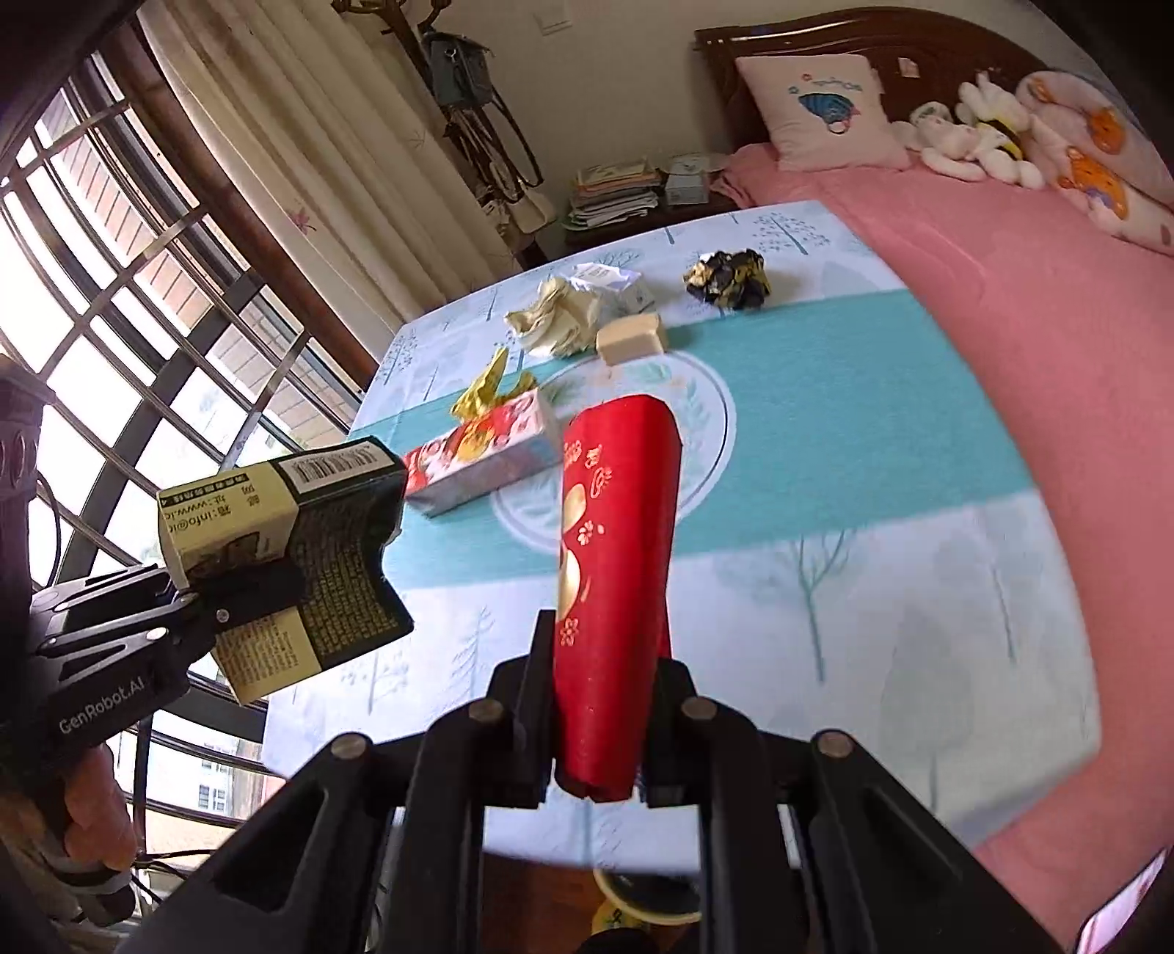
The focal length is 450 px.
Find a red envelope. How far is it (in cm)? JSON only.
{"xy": [613, 580], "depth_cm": 8.7}
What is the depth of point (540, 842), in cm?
20.2
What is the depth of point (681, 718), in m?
0.08
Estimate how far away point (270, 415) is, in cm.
67.5
